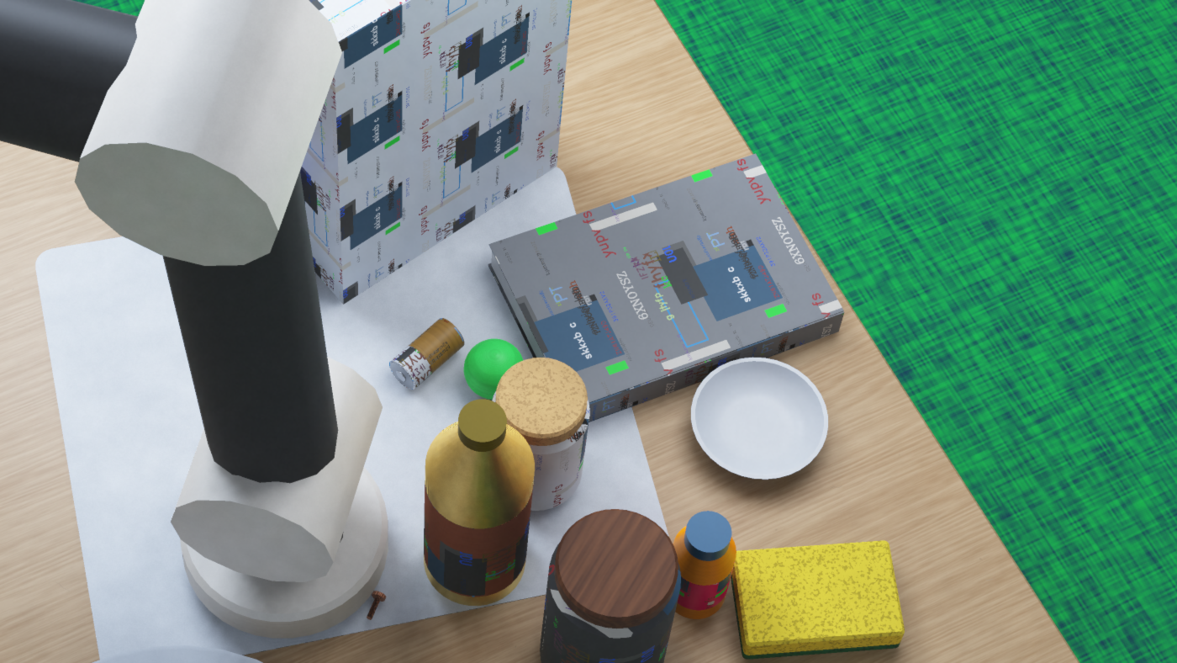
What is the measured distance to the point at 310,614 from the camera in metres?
1.68

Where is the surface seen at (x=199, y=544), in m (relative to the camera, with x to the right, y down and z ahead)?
(-0.247, 0.136, 1.632)

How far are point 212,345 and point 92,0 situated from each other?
1.62 metres

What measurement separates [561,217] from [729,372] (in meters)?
0.18

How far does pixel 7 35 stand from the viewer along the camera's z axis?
1313 mm

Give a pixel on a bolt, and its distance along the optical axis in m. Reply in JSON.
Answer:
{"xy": [376, 602], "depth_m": 1.720}

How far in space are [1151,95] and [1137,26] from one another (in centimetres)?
10.0

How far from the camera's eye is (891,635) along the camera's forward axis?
1714 millimetres

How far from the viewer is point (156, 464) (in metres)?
1.77

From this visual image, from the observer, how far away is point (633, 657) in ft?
5.33

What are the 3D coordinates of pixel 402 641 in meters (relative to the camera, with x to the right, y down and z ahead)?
(-0.124, 0.207, 1.715)

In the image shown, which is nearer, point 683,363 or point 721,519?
point 721,519

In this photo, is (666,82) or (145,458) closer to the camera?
(145,458)

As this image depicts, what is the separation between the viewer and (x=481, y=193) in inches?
73.24

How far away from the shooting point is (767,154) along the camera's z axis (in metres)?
2.92

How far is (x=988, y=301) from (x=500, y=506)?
4.364ft

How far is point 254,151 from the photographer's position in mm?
1260

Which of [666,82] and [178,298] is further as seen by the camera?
[666,82]

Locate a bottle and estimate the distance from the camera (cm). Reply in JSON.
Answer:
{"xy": [704, 564], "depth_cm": 167.4}
